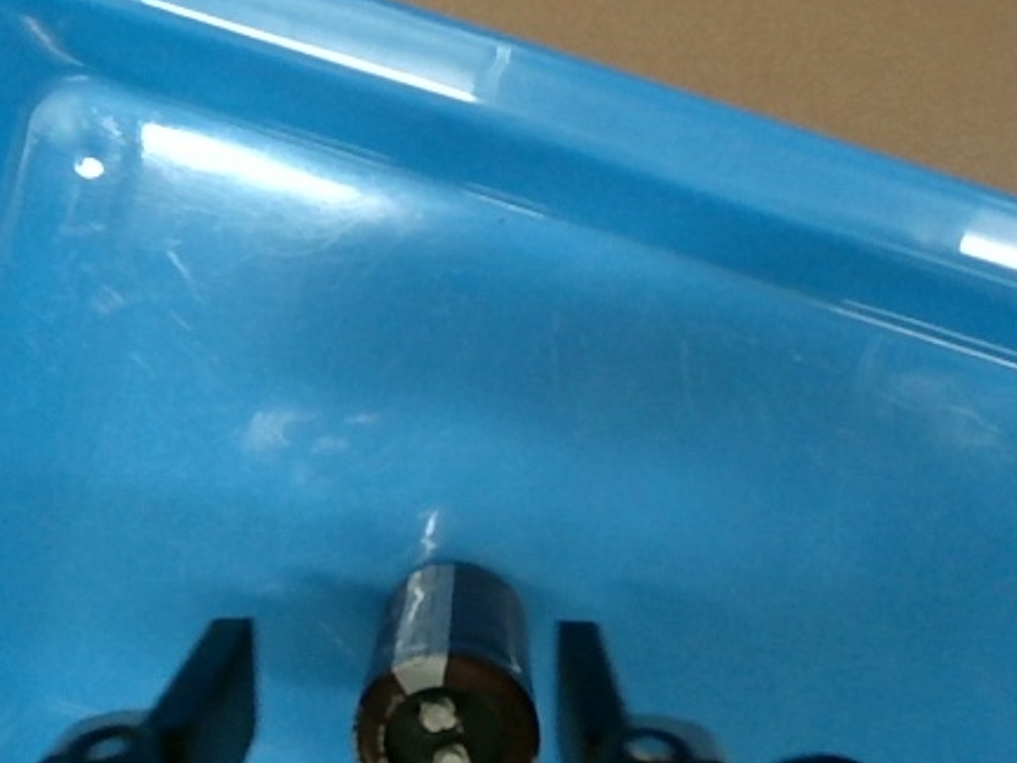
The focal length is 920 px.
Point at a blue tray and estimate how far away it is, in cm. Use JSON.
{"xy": [208, 286], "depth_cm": 17.9}
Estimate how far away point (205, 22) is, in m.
0.145
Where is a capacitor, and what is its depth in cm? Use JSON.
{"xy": [443, 733], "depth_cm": 14.5}
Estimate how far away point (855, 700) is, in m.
0.186
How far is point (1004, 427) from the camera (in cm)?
17.9
